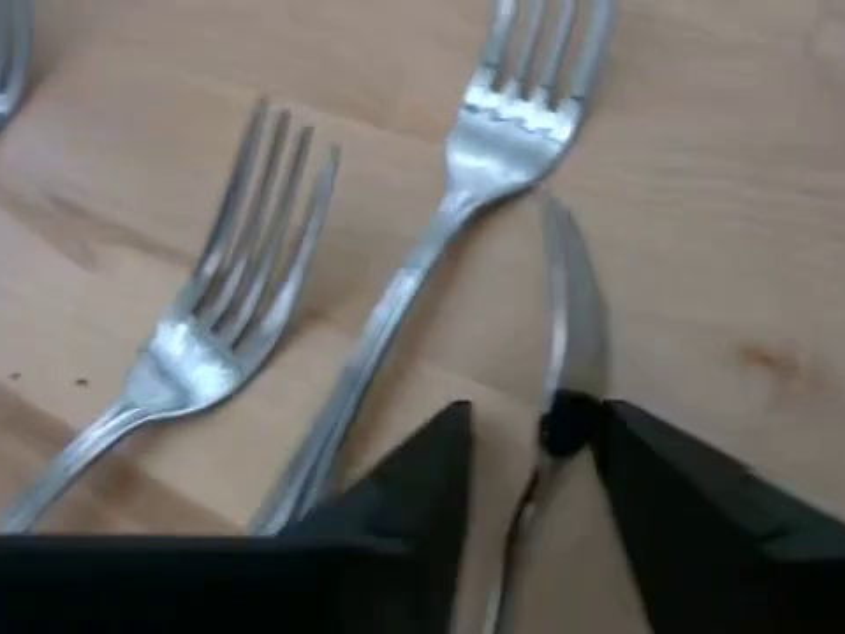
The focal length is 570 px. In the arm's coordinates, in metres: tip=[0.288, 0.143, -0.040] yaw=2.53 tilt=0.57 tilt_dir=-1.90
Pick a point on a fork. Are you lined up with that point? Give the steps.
Fork: pixel (449, 229)
Spot straight below the gripper: (542, 416)
Gap right in the picture ≈ -0.015 m
Gap up in the picture ≈ 0.032 m
Picture right, in the arm's axes = (cos(yaw), sin(yaw)) = (cos(2.53), sin(2.53)) = (-0.819, 0.574)
Picture up, in the arm's axes = (-sin(yaw), cos(yaw)) = (-0.574, -0.819)
Move = gap right · picture right + gap up · picture up = -0.015 · (-0.819, 0.574) + 0.032 · (-0.574, -0.819) = (-0.006, -0.035) m
Goal = tip + move = (0.288, 0.143) + (-0.006, -0.035) = (0.282, 0.108) m
Length of the move = √((-0.006)² + (-0.035)²) = 0.036 m
Lined up (within 0.02 m)? 0.036 ≥ 0.02, so no
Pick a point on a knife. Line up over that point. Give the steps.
Knife: pixel (565, 335)
Spot straight below the gripper: (542, 416)
Gap right in the picture ≈ 0.005 m
Gap up in the picture ≈ 0.013 m
Picture right, in the arm's axes = (cos(yaw), sin(yaw)) = (cos(2.53), sin(2.53)) = (-0.819, 0.574)
Picture up, in the arm's axes = (-sin(yaw), cos(yaw)) = (-0.574, -0.819)
Move = gap right · picture right + gap up · picture up = 0.005 · (-0.819, 0.574) + 0.013 · (-0.574, -0.819) = (-0.012, -0.008) m
Goal = tip + move = (0.288, 0.143) + (-0.012, -0.008) = (0.276, 0.135) m
Length of the move = √((-0.012)² + (-0.008)²) = 0.014 m
Lined up before moving (within 0.02 m)? 0.014 < 0.02, so yes
